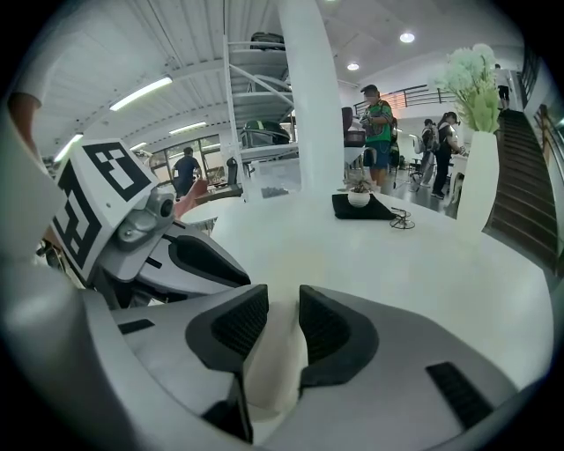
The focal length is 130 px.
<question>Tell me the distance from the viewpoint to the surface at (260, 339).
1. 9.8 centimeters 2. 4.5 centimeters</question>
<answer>1. 9.8 centimeters</answer>
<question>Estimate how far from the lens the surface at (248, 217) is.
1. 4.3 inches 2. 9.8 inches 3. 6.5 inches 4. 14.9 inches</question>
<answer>4. 14.9 inches</answer>
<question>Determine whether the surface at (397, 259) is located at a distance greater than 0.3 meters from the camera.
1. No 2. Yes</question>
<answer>1. No</answer>
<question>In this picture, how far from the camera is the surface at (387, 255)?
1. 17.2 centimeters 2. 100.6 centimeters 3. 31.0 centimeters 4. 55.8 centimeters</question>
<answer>1. 17.2 centimeters</answer>
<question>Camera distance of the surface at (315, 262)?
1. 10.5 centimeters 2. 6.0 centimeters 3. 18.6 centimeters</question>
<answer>3. 18.6 centimeters</answer>
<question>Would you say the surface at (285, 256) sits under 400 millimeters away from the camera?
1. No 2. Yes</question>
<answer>2. Yes</answer>
